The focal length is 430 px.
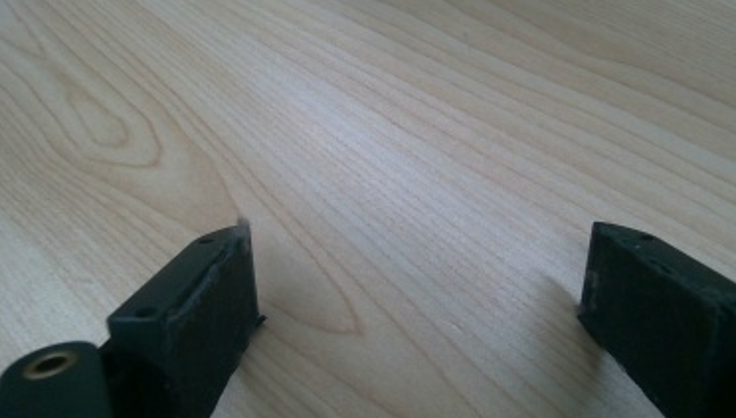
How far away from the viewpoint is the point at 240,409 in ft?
0.30

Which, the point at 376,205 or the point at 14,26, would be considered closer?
the point at 376,205

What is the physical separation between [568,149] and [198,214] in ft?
0.35

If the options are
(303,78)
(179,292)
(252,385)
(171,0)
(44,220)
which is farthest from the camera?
(171,0)

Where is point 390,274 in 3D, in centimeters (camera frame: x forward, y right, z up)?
(10.8, 0.6, -1.6)

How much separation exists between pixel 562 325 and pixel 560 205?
34 mm

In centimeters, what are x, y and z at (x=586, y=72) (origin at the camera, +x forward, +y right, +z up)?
(14.2, 7.4, 4.6)

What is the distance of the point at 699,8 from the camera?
15.9cm

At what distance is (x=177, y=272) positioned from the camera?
70mm

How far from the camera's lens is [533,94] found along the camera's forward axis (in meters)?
0.14

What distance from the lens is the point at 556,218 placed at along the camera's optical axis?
115 millimetres

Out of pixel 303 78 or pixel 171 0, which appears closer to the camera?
pixel 303 78

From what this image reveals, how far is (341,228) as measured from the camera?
0.12m

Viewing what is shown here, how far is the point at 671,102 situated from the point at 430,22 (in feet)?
0.28

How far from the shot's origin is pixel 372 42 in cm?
15.2

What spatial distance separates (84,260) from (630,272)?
0.12 meters

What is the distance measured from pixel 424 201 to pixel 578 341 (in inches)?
2.03

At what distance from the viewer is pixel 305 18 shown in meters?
0.16

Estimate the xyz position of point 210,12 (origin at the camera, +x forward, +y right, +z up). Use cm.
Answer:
(16.1, -5.8, 7.2)

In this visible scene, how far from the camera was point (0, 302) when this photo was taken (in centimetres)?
10.6

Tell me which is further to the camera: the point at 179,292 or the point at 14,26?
the point at 14,26

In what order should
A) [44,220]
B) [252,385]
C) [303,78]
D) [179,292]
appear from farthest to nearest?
1. [303,78]
2. [44,220]
3. [252,385]
4. [179,292]
